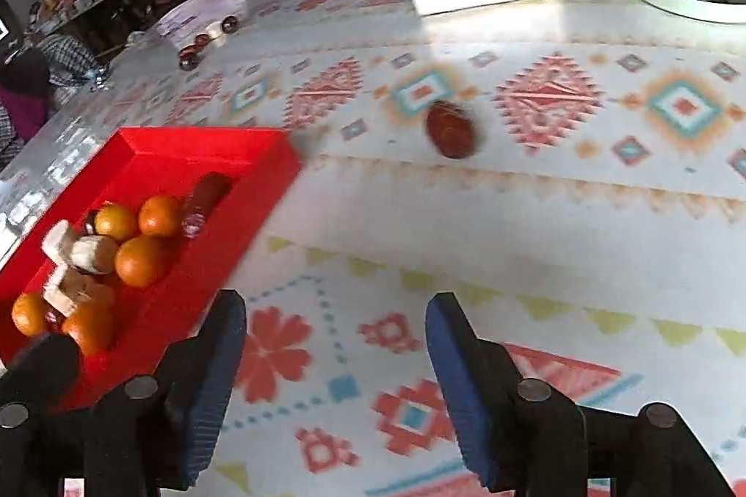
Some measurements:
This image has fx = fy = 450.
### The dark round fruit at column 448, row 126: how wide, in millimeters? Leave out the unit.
25

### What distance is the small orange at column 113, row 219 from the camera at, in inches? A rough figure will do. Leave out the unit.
12

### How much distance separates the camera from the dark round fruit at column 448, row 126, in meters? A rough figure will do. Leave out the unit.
0.24

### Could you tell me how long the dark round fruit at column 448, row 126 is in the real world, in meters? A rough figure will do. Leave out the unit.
0.04

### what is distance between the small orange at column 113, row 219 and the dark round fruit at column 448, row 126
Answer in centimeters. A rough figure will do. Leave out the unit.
24

